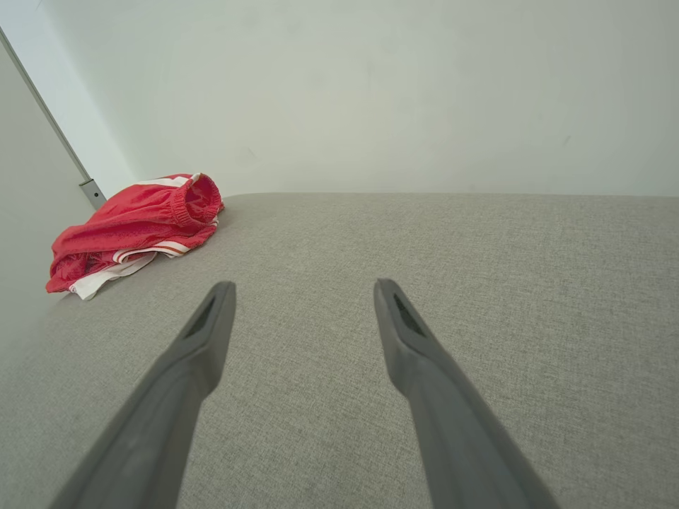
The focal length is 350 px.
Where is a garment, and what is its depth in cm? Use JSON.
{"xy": [157, 218], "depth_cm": 40.3}
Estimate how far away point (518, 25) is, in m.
0.414
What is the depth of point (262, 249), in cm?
38.1
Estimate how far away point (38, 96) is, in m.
0.912
